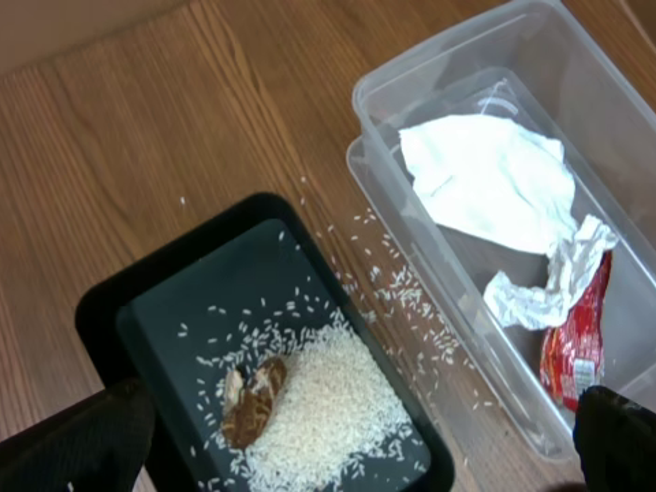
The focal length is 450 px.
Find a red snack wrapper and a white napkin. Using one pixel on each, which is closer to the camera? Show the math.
Red snack wrapper: pixel (573, 369), depth ≈ 34.5 cm
White napkin: pixel (494, 183), depth ≈ 39.0 cm
Compare the depths: 34.5 < 39.0
Answer: red snack wrapper
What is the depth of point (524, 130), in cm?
40.8
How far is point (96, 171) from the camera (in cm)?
40.5
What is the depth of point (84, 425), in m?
0.072
